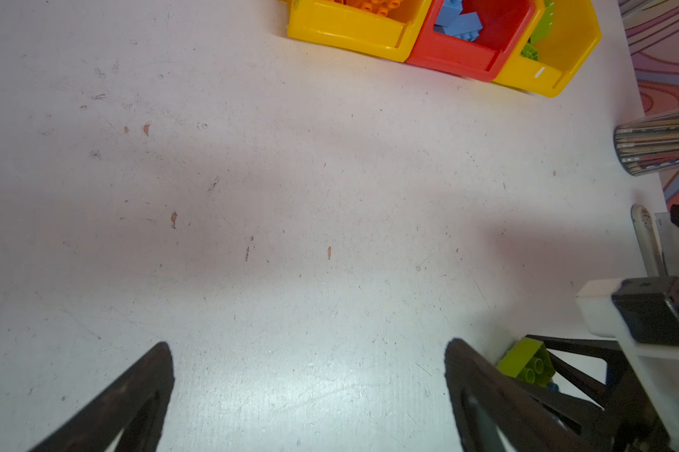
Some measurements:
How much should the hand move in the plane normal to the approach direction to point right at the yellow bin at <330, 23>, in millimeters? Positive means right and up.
23, 113
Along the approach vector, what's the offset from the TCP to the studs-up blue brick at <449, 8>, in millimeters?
251
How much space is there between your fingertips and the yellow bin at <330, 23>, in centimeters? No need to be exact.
23
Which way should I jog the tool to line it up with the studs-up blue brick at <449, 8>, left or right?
right
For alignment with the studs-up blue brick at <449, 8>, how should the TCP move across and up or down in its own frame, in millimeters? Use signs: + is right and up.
140, 129
